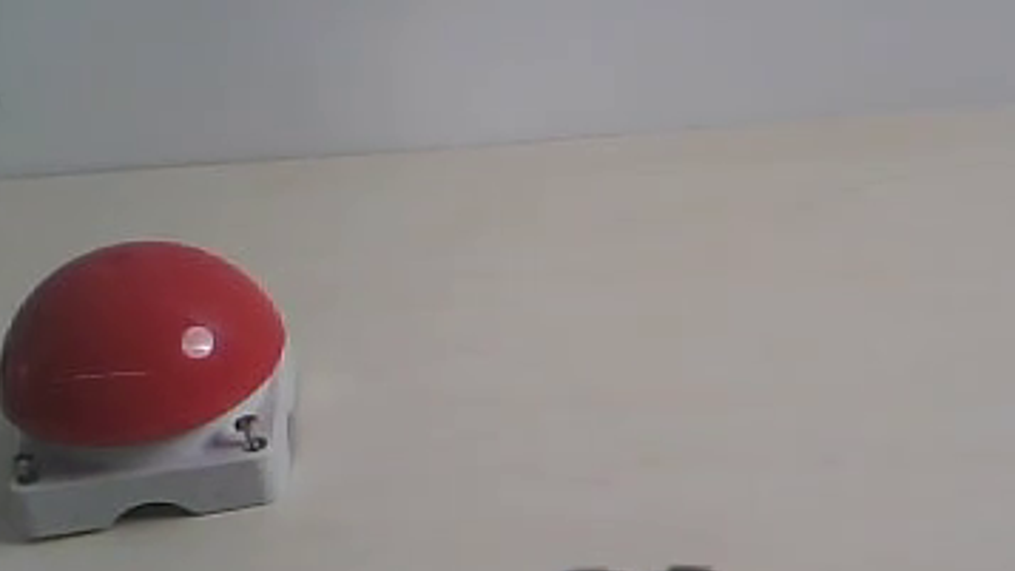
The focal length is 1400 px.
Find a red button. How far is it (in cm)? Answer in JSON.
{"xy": [143, 347], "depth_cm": 43.6}
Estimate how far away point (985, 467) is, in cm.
44.0
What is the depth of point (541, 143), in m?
0.684
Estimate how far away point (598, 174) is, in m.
0.650
